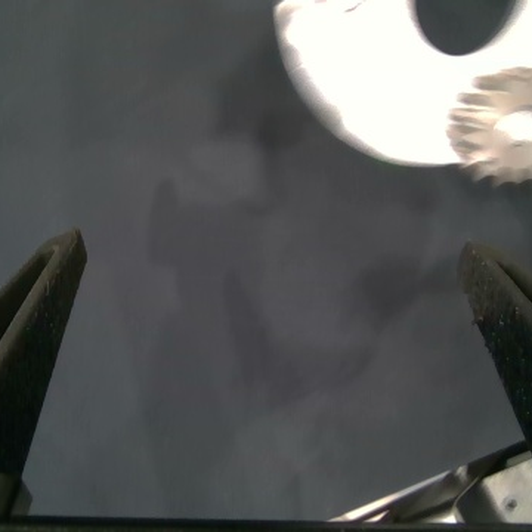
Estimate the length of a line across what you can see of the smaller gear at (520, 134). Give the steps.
True size ≈ 4.5 cm
Edge pixels: (508, 69), (529, 178)
Apparent size = √((529 − 508)² + (178 − 69)²) = 111 px
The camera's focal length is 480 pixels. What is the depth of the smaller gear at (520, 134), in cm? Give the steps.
Distance = focal length × true size ÷ apparent size = 480 × 4.5 ÷ 111 = 19.5 cm
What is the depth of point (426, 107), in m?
0.204
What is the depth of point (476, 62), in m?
0.197
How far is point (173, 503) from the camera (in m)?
0.302
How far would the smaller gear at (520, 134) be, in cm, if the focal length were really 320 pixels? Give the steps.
Distance = focal length × true size ÷ apparent size = 320 × 4.5 ÷ 111 = 13.0 cm
